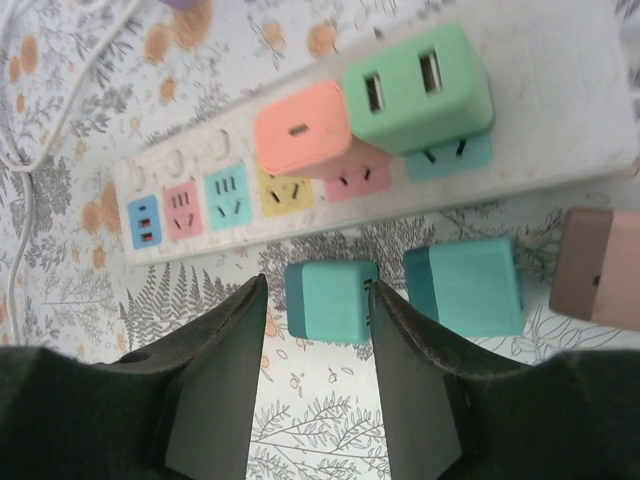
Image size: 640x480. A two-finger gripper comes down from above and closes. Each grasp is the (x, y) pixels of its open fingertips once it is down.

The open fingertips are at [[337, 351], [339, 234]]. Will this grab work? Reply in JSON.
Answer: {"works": true}

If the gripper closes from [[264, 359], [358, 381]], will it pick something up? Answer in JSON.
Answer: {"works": false, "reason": "misses"}

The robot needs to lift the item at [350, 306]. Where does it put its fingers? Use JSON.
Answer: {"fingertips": [[310, 244], [374, 350]]}

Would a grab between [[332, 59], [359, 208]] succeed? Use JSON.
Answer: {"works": true}

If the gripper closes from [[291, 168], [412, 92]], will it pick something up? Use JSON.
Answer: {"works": false, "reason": "finger_hits_object"}

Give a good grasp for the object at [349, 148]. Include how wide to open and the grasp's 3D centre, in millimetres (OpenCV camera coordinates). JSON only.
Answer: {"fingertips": [[363, 45], [387, 202]], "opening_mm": 63, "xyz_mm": [21, -45, 156]}

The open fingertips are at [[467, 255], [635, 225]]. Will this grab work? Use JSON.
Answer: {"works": false, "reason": "finger_hits_object"}

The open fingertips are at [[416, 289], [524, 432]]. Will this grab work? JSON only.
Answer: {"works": false, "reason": "finger_hits_object"}

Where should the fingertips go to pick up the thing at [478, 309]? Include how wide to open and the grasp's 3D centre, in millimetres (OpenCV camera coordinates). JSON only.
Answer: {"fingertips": [[416, 219], [527, 355]], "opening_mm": 77, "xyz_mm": [67, 21, 180]}

